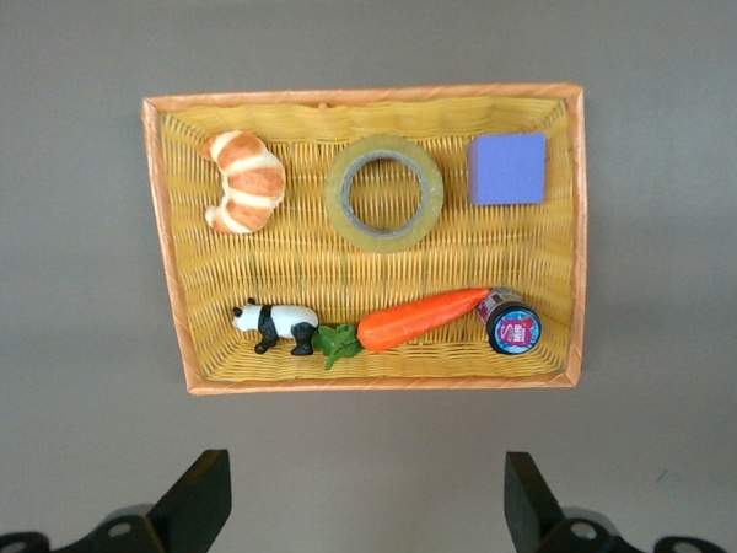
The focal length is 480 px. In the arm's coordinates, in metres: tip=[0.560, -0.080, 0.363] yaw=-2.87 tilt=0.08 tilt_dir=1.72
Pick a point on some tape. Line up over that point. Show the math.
Tape: pixel (385, 193)
Spot straight below the gripper: (391, 301)
Error right in the picture ≈ -0.004 m
Error up in the picture ≈ 0.114 m
Picture right, in the arm's axes = (cos(yaw), sin(yaw)) = (cos(-2.87), sin(-2.87)) = (-0.963, -0.268)
Picture up, in the arm's axes = (-sin(yaw), cos(yaw)) = (0.268, -0.963)
Move = error right × picture right + error up × picture up = -0.004 × (-0.963, -0.268) + 0.114 × (0.268, -0.963) = (0.034, -0.109) m
New position = tip + move = (0.560, -0.080) + (0.034, -0.109) = (0.594, -0.189) m
Length of the move = √(0.034² + (-0.109)²) = 0.114 m
Lined up before the move (within 0.02 m)? 0.114 ≥ 0.02, so no
